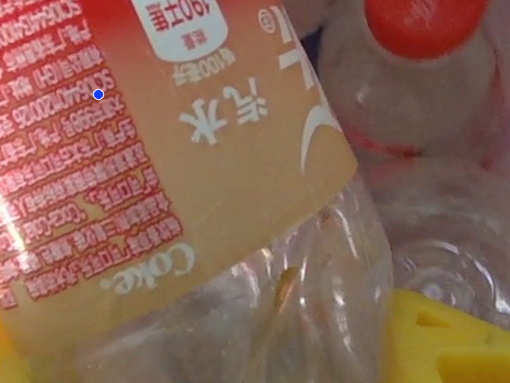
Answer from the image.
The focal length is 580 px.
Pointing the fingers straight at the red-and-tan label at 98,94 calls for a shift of 1.3 cm left and 4.7 cm up.
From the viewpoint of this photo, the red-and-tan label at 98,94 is 6.1 cm away.
